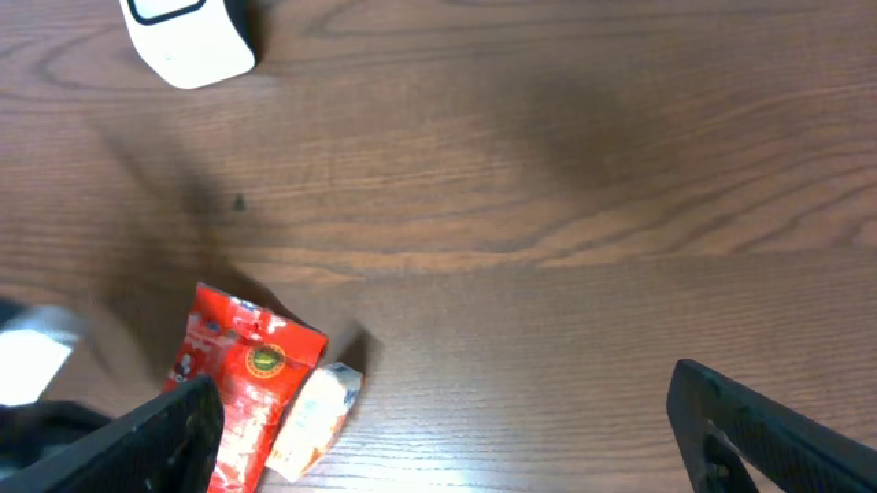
How far should you strafe to line up with the packet @ (x=248, y=347) in centimetres? Format: JSON Count right as positive.
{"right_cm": -14.6}

Project the fingertip-to-packet @ (x=248, y=347) vector onto the approach axis: how long is it in centimetres? Format: JSON
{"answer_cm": 20.9}

